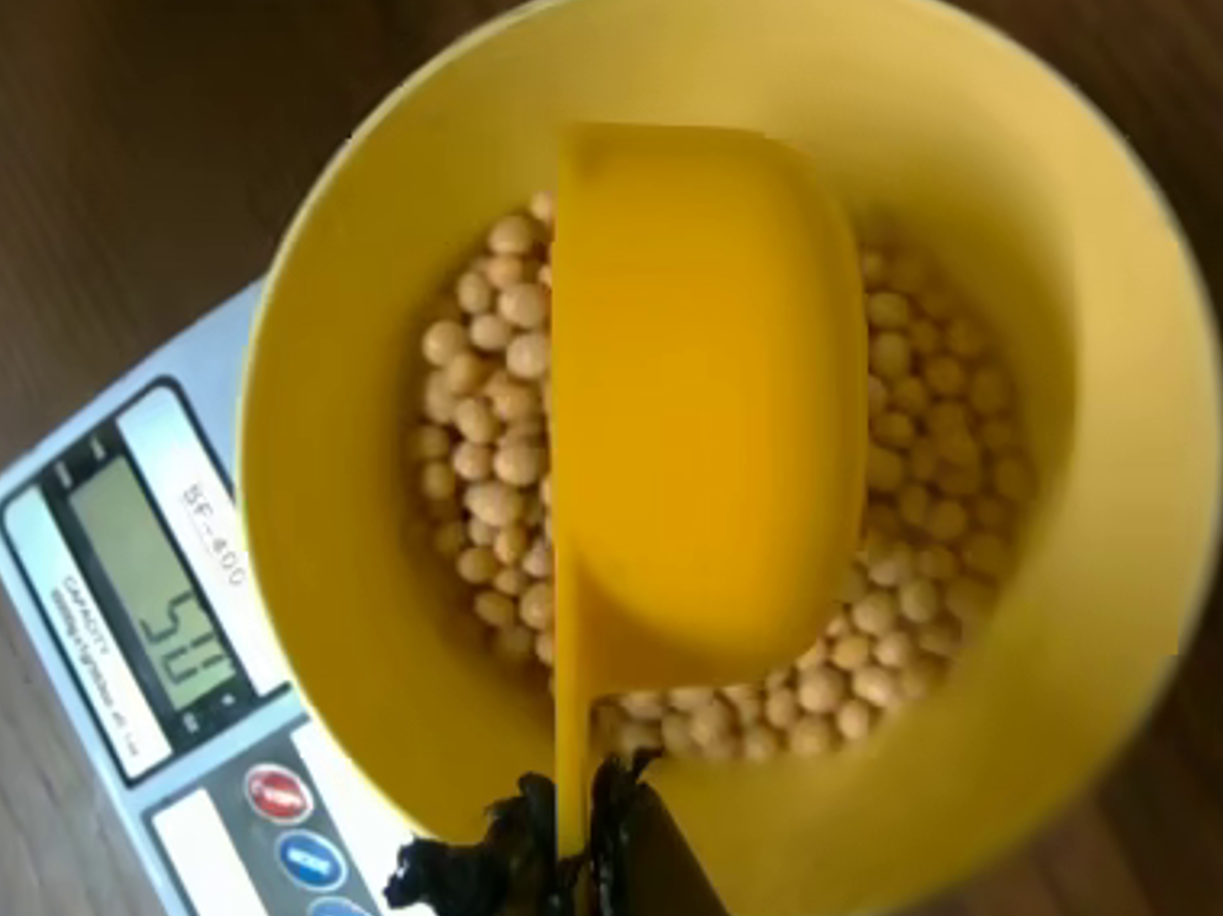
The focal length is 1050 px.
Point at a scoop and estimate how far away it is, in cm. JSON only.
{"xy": [705, 356], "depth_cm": 9.2}
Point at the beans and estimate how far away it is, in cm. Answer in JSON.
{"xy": [930, 582], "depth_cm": 15.5}
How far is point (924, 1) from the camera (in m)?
0.121
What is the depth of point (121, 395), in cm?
21.4
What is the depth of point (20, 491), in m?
0.221
